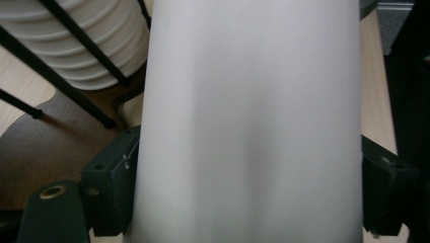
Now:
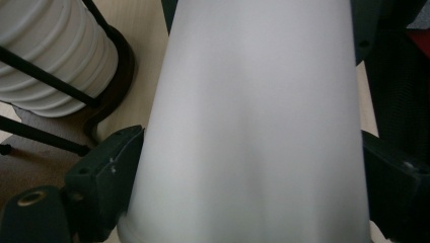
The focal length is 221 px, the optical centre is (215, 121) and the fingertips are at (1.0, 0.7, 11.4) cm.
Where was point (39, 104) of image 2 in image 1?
[77, 74]
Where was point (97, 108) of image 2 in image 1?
[127, 87]
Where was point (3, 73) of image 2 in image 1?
[58, 37]
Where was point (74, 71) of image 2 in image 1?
[117, 46]
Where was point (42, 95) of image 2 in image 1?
[82, 65]
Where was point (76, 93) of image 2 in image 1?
[113, 69]
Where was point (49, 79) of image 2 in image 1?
[94, 50]
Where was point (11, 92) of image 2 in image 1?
[57, 58]
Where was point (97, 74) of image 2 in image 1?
[134, 54]
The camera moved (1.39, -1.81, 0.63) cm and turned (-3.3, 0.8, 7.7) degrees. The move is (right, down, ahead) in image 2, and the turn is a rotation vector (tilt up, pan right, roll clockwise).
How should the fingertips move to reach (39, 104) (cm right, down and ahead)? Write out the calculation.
Same point in image 1: (77, 74)
Lens distortion: small
With the camera's turn undone = (77, 74) rotated by (3.3, -0.8, -7.7) degrees = (65, 80)
Shift in x = 65 - 39 = 26 px
Pixels from centre = 65 - 215 = -150 px
Depth = (focal length * move right - pixels from centre * move ahead) / shift = (221 * 1.39 - (-150) * 0.63) / 26 = (307.19 - (-94.5)) / 26 = 401.69 / 26 = 15.4 cm
Right of the camera ≈ -12.4 cm
Down from the camera ≈ -1.2 cm
From the fingertips = (right, down, depth) - fingertips = (-12.4, -1.2, 15.4) - (1.0, 0.7, 11.4) = (-13.4, -1.9, 4.0) cm
Between the fingers? no
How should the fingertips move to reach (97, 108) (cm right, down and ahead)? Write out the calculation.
Same point in image 1: (127, 87)
Lens distortion: small
With the camera's turn undone = (127, 87) rotated by (3.3, -0.8, -7.7) degrees = (118, 86)
Shift in y = 86 - 108 = -22 px
Pixels from centre = 86 - 121 = -35 px
Depth = (focal length * move down - pixels from centre * move ahead) / shift = (221 * (-1.81) - (-35) * 0.63) / (-22) = (-400.01 - (-22.05)) / (-22) = -377.96 / (-22) = 17.2 cm
Right of the camera = (x - centre x) * depth / focal length = (97 - 215) * 17.2 / 221 = -9.2 cm
Down from the camera = (y - centre y) * depth / focal length = (108 - 121) * 17.2 / 221 = -1.0 cm
From the fingertips = (right, down, depth) - fingertips = (-9.2, -1.0, 17.2) - (1.0, 0.7, 11.4) = (-10.2, -1.7, 5.8) cm
Between the fingers? no
